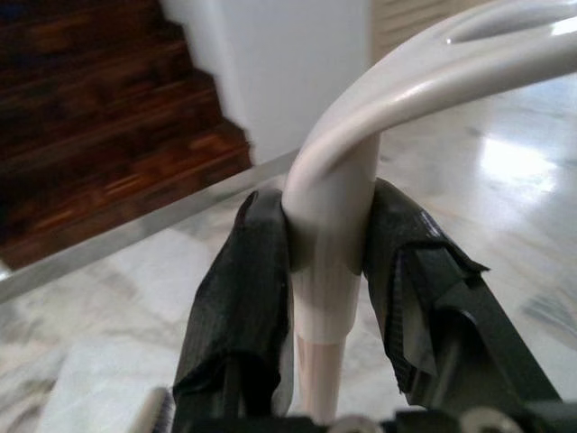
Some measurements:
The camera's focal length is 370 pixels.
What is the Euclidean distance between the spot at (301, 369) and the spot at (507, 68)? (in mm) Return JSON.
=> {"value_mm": 104}
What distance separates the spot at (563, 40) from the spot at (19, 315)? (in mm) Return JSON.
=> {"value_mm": 1372}
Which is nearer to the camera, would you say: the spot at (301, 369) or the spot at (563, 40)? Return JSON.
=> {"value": "spot at (563, 40)"}
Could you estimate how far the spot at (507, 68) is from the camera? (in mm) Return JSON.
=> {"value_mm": 62}
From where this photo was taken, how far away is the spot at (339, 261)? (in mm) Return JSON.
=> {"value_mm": 86}
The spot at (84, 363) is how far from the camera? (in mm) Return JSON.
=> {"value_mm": 926}
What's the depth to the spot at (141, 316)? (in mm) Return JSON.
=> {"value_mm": 1005}
